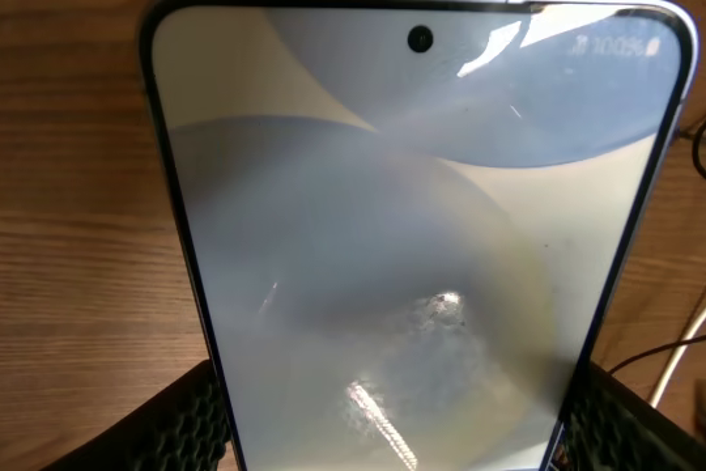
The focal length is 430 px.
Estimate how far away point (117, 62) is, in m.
0.208
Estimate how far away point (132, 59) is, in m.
0.210
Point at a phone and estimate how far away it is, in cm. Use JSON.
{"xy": [411, 234], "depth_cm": 7.1}
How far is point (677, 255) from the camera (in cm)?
41.5
